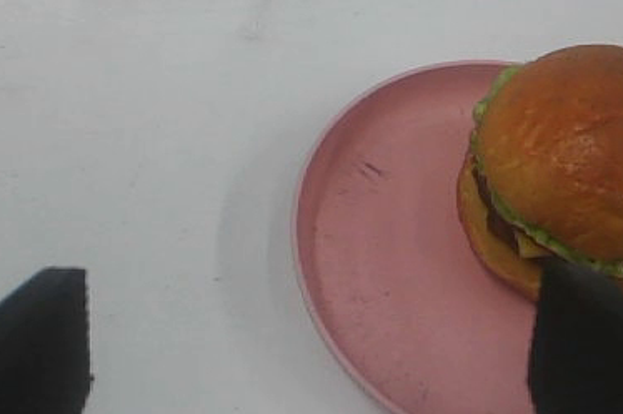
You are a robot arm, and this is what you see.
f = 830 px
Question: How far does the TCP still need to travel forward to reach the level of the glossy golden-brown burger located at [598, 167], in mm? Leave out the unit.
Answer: 186

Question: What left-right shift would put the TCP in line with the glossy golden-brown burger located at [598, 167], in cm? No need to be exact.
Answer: 11 right

